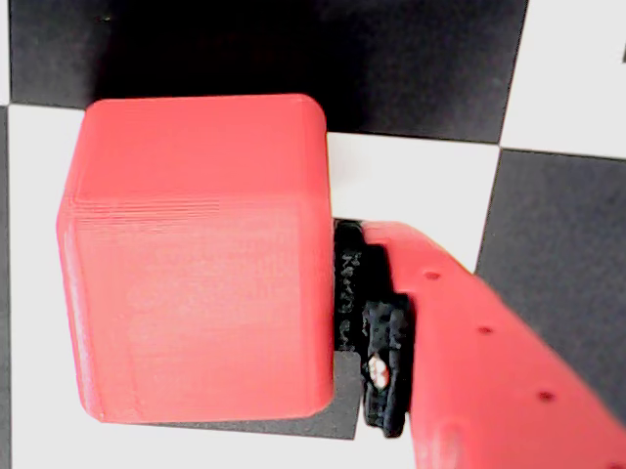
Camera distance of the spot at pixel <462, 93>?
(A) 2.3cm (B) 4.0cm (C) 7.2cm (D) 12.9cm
D
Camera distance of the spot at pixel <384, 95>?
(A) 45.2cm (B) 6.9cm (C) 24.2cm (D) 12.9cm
D
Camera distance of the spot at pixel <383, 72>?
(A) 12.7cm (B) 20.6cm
A
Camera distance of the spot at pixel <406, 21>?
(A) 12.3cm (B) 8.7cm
A
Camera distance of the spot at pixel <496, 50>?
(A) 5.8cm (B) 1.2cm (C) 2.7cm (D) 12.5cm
D
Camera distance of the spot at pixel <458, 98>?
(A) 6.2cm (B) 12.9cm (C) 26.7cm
B
